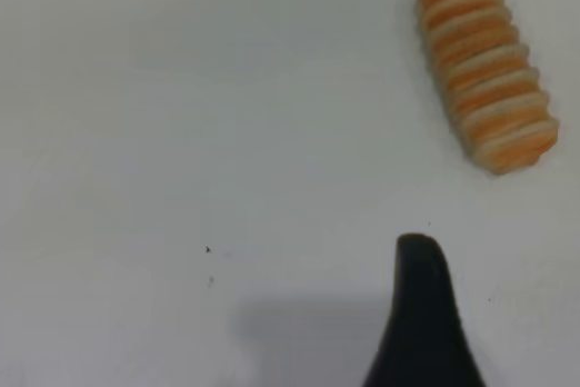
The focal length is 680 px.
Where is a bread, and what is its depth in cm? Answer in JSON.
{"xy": [496, 100], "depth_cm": 45.9}
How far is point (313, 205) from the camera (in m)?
0.49
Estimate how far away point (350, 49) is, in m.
0.52
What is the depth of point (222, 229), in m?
0.48
